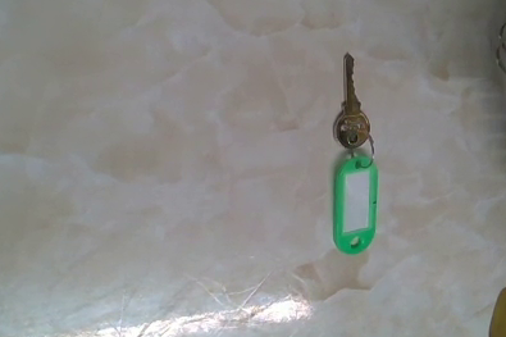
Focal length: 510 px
<question>What's the distance from the claw tips to the key at pixel <352, 127>? A rough figure will do.</question>
<answer>6 in.</answer>
